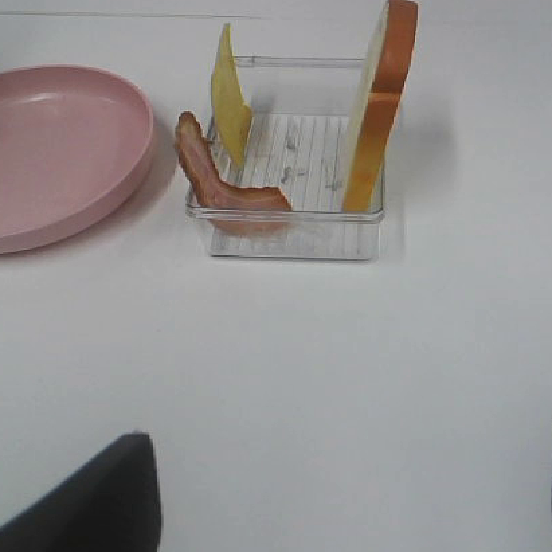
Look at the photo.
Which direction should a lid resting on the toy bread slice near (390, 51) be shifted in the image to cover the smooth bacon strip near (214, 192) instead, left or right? Left.
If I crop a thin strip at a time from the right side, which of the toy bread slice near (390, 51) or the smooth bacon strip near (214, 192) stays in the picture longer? The smooth bacon strip.
